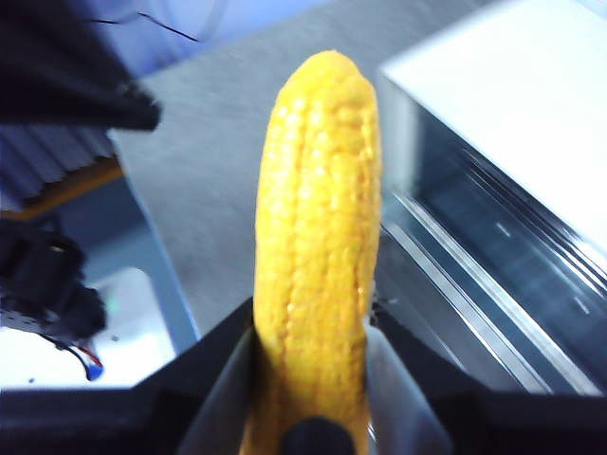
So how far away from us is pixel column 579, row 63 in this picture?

About 32.3 cm

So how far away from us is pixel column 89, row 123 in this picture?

About 16.5 cm

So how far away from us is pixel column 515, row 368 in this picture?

About 40.7 cm

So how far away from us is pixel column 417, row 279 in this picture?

About 46.9 cm

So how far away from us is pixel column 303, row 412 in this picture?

About 10.4 cm

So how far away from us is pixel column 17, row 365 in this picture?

About 47.2 cm

